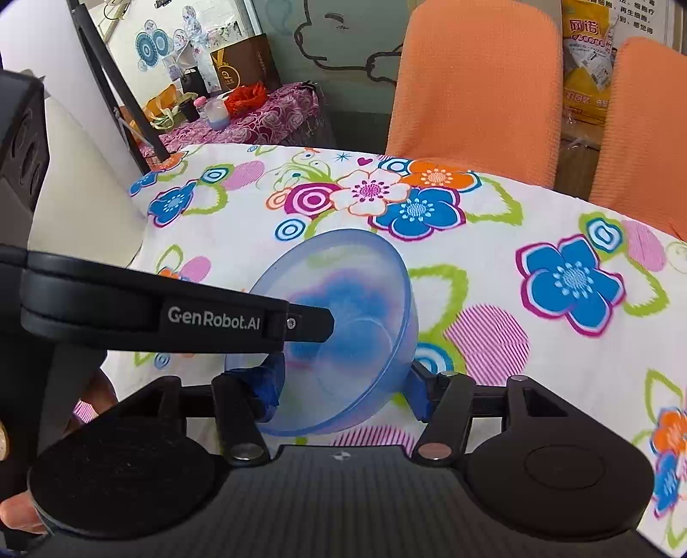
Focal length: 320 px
Q1. In this picture, how far from the camera is the spot at pixel x=262, y=270?
A1. 25.2 centimeters

Q2. Tell me: the spot at pixel x=153, y=71 or the spot at pixel x=480, y=202, which is nearer the camera?
A2. the spot at pixel x=480, y=202

Q3. Please give distance of the spot at pixel x=471, y=114 from the spot at pixel x=480, y=202.
A3. 45.4 centimeters

